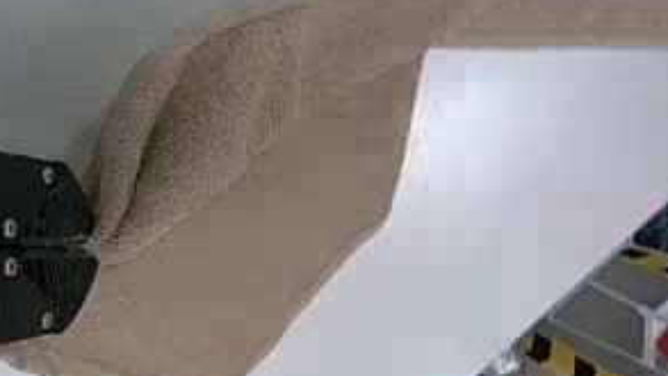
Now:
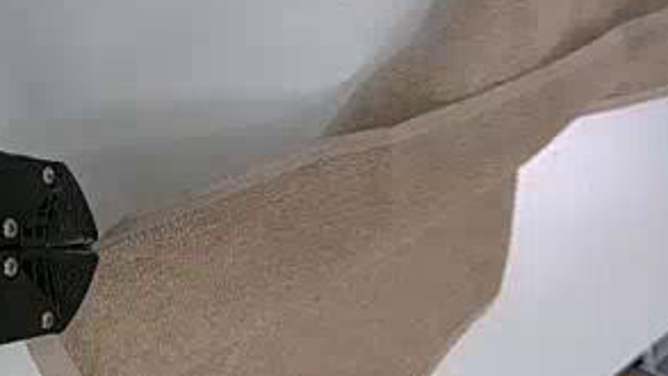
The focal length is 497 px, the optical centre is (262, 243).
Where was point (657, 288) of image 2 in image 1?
[524, 288]
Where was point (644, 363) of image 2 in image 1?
[544, 313]
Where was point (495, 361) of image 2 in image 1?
[380, 367]
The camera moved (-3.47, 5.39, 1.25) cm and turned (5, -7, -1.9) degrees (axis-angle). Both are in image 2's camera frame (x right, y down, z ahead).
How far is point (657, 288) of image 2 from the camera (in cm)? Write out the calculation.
Same point in image 1: (524, 288)
Lens distortion: small
Without the rotation = (524, 288) rotated by (-5, 7, 1.9) degrees = (609, 348)
Disparity in y = 348 − 288 = 60 px
Pixels from centre = 348 − 243 = 105 px
Depth = (focal length × move down − pixels from centre × move ahead) / disparity = (497 × 5.39 − 105 × 1.25) / 60 = (2678.83 − 131.25) / 60 = 2547.58 / 60 = 42.5 cm
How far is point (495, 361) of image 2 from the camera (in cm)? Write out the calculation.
Same point in image 1: (380, 367)
Lens distortion: small
Without the rotation = (380, 367) rotated by (-5, 7, 1.9) degrees = (445, 425)
Disparity in y = 425 − 361 = 64 px
Pixels from centre = 425 − 243 = 182 px
Depth = (focal length × move down − pixels from centre × move ahead) / disparity = (497 × 5.39 − 182 × 1.25) / 64 = (2678.83 − 227.5) / 64 = 2451.33 / 64 = 38.3 cm
